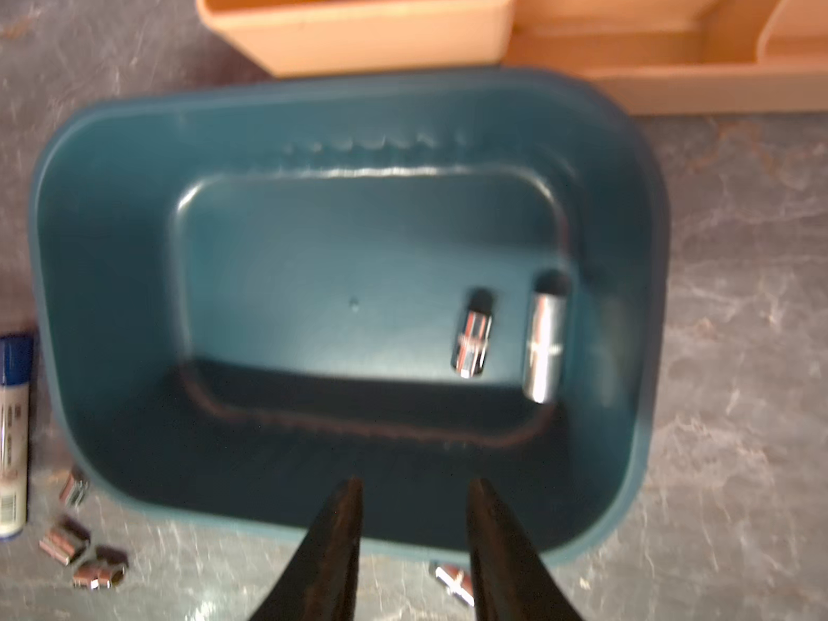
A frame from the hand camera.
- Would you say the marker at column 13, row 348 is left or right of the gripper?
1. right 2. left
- 2. left
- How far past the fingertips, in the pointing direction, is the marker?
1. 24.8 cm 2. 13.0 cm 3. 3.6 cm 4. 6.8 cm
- 2. 13.0 cm
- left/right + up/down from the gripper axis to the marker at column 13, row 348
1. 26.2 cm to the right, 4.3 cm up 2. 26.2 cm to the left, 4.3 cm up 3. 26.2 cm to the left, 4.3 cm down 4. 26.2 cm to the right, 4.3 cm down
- 3. 26.2 cm to the left, 4.3 cm down
